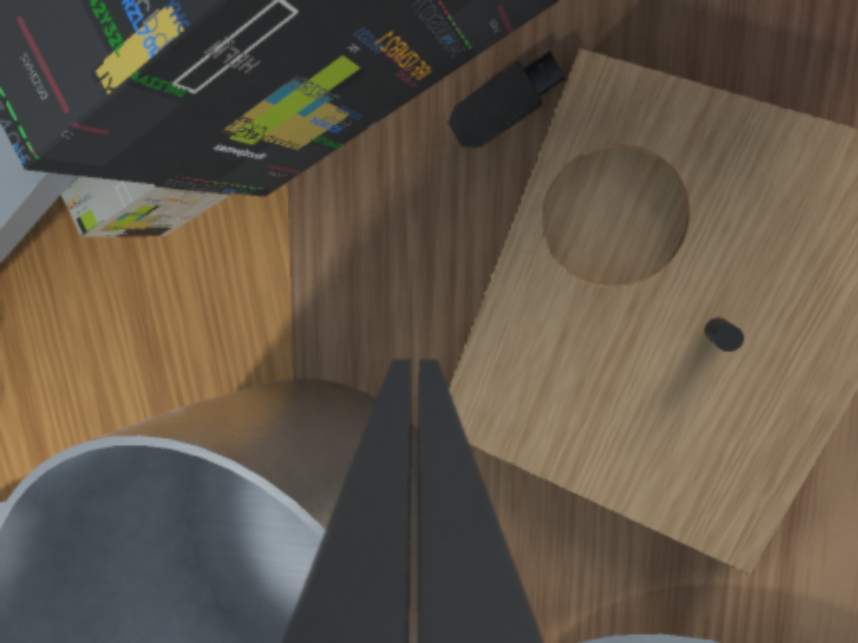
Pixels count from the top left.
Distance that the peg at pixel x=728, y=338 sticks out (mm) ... 19
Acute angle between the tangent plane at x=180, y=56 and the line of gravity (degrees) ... 0
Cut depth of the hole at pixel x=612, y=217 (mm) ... 10
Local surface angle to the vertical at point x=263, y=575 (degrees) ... 90
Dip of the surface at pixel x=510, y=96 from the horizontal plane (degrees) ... 0
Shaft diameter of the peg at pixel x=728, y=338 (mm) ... 9
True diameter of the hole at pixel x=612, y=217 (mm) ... 54
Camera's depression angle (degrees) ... 72
